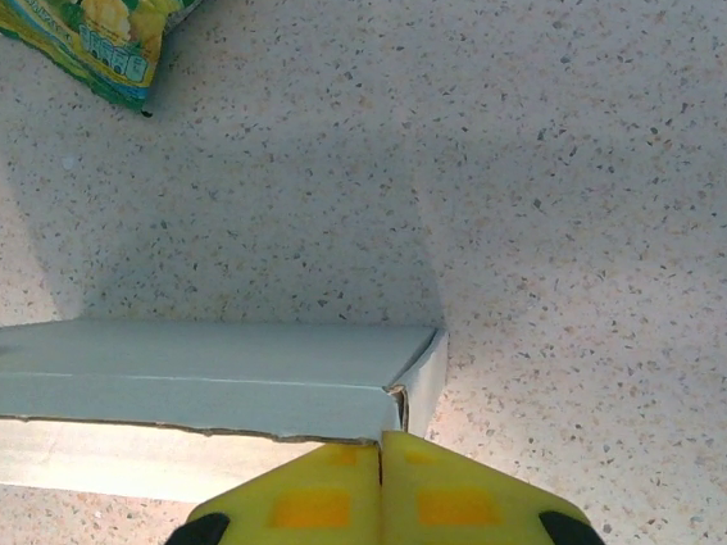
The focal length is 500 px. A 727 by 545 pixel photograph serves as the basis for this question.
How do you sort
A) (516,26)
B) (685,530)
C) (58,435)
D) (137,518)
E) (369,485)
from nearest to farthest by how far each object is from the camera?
(369,485) < (58,435) < (685,530) < (516,26) < (137,518)

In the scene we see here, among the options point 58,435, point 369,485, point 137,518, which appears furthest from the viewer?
point 137,518

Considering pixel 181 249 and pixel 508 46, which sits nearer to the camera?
pixel 508 46

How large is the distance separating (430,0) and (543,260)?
138 mm

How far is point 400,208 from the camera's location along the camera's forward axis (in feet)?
0.788

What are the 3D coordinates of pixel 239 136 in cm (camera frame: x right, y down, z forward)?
(-6.4, -7.1, 26.2)

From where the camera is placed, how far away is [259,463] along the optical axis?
0.097m

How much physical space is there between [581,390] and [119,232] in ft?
0.807

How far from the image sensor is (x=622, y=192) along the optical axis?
0.715ft

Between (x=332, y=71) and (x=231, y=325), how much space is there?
0.136 metres

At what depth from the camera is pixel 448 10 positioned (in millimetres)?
241

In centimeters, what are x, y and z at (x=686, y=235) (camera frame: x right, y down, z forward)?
(13.9, -1.6, 21.1)

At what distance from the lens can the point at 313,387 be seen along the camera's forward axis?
10.2 centimetres

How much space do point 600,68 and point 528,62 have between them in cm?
3.2

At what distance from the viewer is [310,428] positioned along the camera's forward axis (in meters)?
0.095

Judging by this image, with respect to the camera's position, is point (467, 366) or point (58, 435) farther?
point (467, 366)

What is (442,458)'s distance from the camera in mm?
78

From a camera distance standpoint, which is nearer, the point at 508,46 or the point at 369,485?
the point at 369,485

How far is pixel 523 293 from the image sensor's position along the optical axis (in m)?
0.225

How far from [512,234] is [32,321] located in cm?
26.4

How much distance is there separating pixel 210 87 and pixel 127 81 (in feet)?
0.133

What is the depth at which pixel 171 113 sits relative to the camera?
0.892 feet

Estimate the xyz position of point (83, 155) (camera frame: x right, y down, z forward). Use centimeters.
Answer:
(-15.7, -6.5, 28.3)
